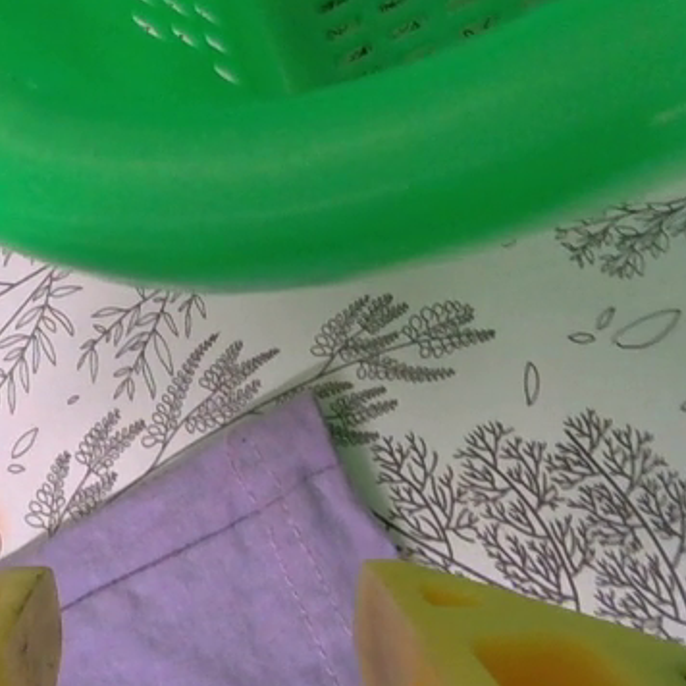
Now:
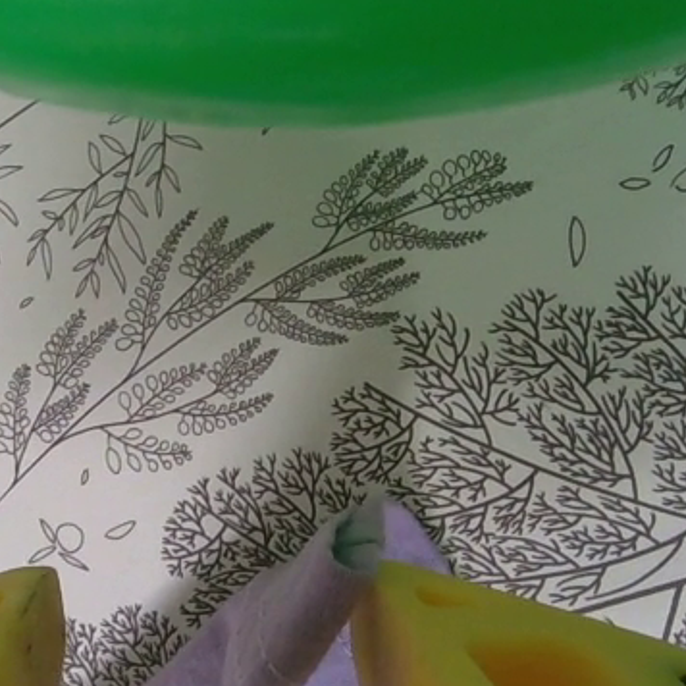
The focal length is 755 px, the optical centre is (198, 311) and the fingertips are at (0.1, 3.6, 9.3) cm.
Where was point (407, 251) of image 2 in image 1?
[388, 381]
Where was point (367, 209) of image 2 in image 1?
[356, 343]
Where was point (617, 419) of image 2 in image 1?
[563, 544]
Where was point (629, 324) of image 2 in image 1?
[575, 460]
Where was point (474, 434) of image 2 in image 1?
[438, 547]
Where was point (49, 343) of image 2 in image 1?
[87, 436]
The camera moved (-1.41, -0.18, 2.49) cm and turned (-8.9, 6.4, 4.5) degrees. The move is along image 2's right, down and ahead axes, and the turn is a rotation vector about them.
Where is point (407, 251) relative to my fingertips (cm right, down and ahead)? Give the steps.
Same point in image 1: (388, 381)
Lens distortion: small
Corrected for the turn = (388, 381) rotated by (8.9, -6.4, -4.5) degrees = (300, 252)
Shift in x = 300 - 407 = -107 px
Pixels from centre = 300 - 198 = 102 px
Depth = (focal length · move right - pixels from centre · move ahead) / shift = (755 · (-1.41) - 102 · 2.49) / (-107) = (-1064.55 - 253.98) / (-107) = -1318.53 / (-107) = 12.3 cm
Right of the camera = (x - centre x) · depth / focal length = (407 - 198) · 12.3 / 755 = 3.4 cm
Down from the camera = (y - centre y) · depth / focal length = (251 - 311) · 12.3 / 755 = -1.0 cm
Offset = (right, down, depth) - fingertips = (3.4, -1.0, 12.3) - (0.1, 3.6, 9.3) = (3.3, -4.6, 3.0) cm
Is that point where the fingertips would close? no
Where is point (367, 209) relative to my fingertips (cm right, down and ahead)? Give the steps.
Same point in image 1: (356, 343)
Lens distortion: small
Corrected for the turn = (356, 343) rotated by (8.9, -6.4, -4.5) degrees = (268, 217)
Shift in x = 268 - 367 = -99 px
Pixels from centre = 268 - 198 = 70 px
Depth = (focal length · move right - pixels from centre · move ahead) / shift = (755 · (-1.41) - 70 · 2.49) / (-99) = (-1064.55 - 174.3) / (-99) = -1238.85 / (-99) = 12.5 cm
Right of the camera = (x - centre x) · depth / focal length = (367 - 198) · 12.5 / 755 = 2.8 cm
Down from the camera = (y - centre y) · depth / focal length = (209 - 311) · 12.5 / 755 = -1.7 cm
Offset = (right, down, depth) - fingertips = (2.8, -1.7, 12.5) - (0.1, 3.6, 9.3) = (2.7, -5.3, 3.2) cm
Is that point where the fingertips would close? no
